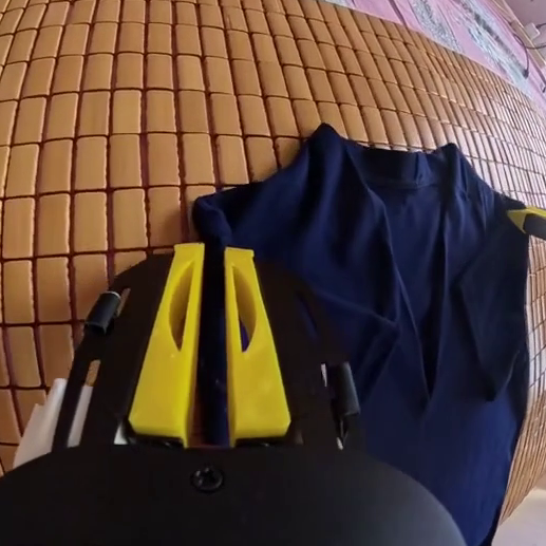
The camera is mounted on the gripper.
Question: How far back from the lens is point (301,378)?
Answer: approx. 7.5 cm

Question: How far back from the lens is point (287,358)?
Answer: approx. 7.9 cm

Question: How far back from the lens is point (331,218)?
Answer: approx. 20.0 cm

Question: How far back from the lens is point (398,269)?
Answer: approx. 22.9 cm

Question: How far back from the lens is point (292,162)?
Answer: approx. 19.4 cm

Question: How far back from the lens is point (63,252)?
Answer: approx. 14.0 cm

